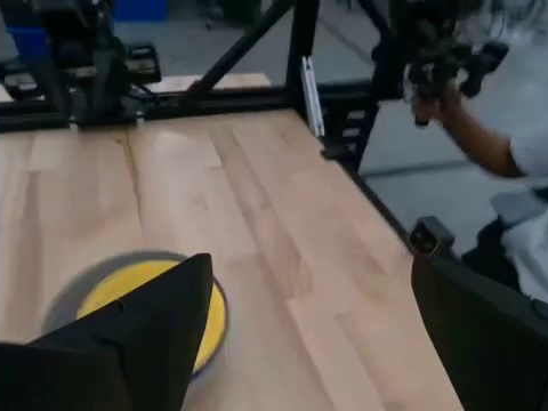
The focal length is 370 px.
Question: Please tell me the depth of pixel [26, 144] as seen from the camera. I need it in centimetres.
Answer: 61.0

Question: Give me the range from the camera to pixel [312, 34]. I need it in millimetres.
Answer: 722

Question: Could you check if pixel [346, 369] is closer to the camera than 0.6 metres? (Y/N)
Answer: Y

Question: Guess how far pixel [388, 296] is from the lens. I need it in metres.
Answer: 0.453

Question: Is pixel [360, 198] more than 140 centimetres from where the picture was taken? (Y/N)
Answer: N

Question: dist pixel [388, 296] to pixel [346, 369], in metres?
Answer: 0.118

